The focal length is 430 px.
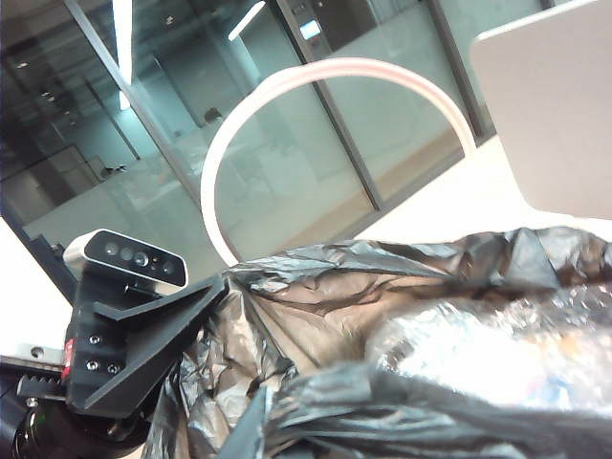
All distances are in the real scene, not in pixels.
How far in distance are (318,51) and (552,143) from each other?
8.128 ft

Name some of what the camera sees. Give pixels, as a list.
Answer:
- ring lid (344, 68)
- black garbage bag (382, 286)

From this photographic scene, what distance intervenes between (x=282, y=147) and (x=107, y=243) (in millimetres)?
2679

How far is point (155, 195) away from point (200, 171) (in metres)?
0.316

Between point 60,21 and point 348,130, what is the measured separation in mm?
1829

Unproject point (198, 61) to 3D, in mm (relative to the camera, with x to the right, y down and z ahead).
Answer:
(-707, -1040, 2728)

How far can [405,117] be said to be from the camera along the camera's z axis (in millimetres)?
3179

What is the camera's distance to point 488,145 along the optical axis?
334.7 centimetres

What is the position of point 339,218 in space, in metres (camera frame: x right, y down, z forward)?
(0.205, -0.070, 3.128)

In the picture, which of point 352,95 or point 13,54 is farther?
point 352,95

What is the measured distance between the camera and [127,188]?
2594 millimetres

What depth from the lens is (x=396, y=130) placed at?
3166 mm

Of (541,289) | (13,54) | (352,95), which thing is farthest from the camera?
(352,95)

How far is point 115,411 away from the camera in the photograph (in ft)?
0.679

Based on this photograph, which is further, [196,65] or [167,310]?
[196,65]

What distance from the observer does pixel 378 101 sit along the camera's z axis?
3085 millimetres

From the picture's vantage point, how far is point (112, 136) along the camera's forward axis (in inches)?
103.24

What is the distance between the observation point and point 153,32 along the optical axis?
103.58 inches
